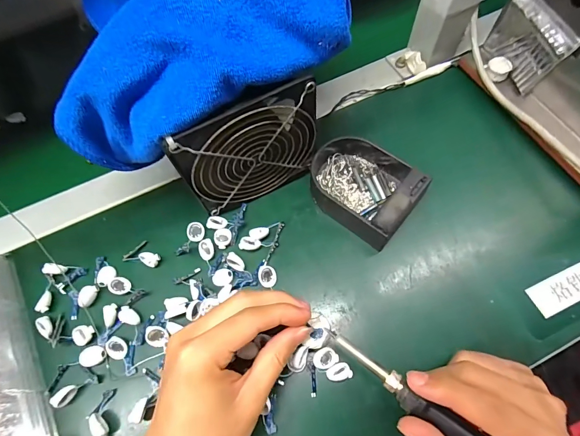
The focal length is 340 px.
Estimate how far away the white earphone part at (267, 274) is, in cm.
30.1
